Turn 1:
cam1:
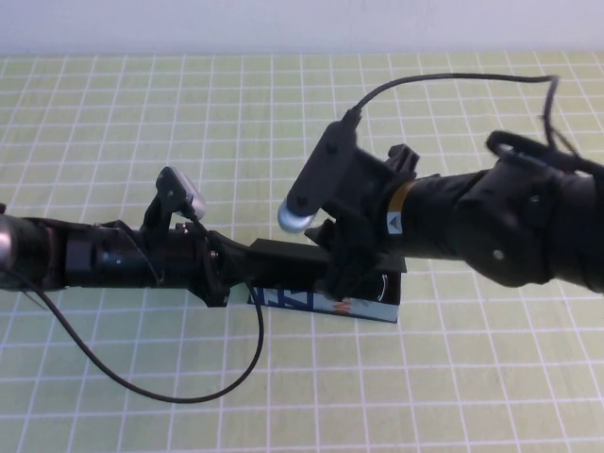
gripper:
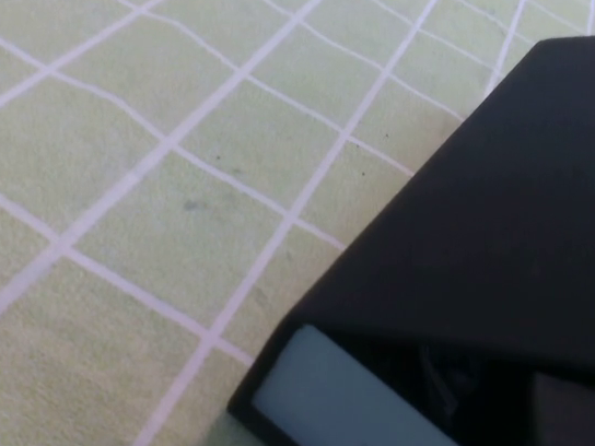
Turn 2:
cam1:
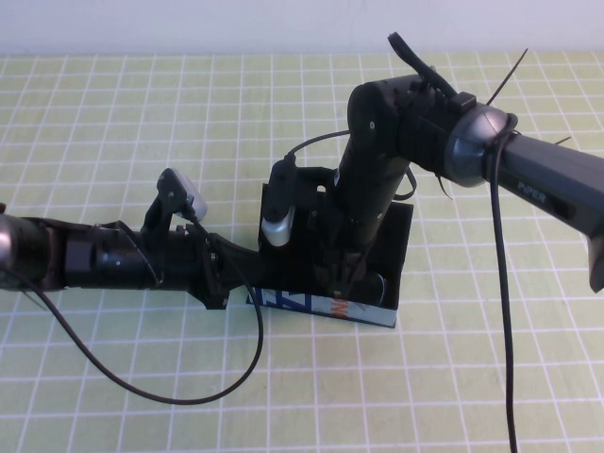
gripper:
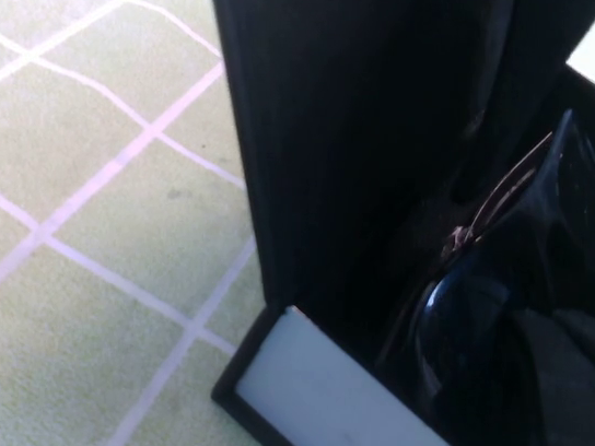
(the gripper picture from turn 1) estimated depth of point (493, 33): 11.7 in.
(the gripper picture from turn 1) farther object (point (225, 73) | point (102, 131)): Point (225, 73).
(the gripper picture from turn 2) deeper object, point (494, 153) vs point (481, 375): Point (494, 153).
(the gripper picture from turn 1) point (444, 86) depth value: 9.8 in.
